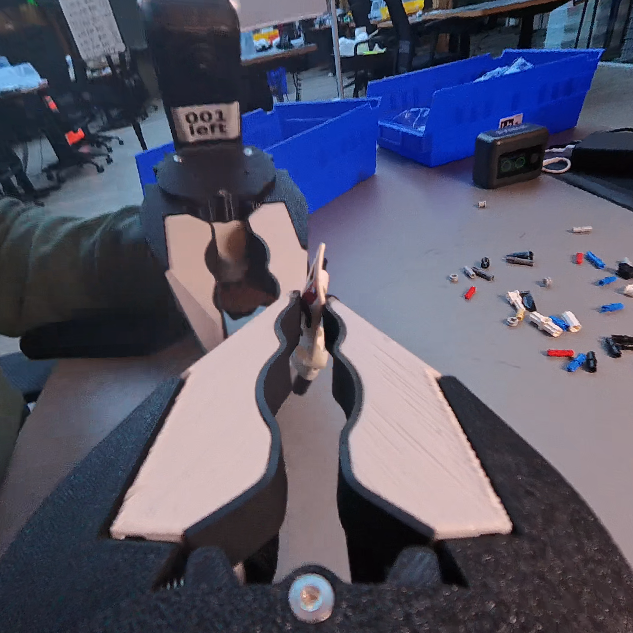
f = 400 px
The distance between the camera and the spot at (557, 406) comes out to 24.0 cm.
As the crow flies, the spot at (210, 593) to the spot at (152, 208) is 22.6 cm.
The distance from the camera to the spot at (152, 208) is 23.7 cm.
The estimated distance from the spot at (273, 441) to the spot at (115, 600) is 3.4 cm.
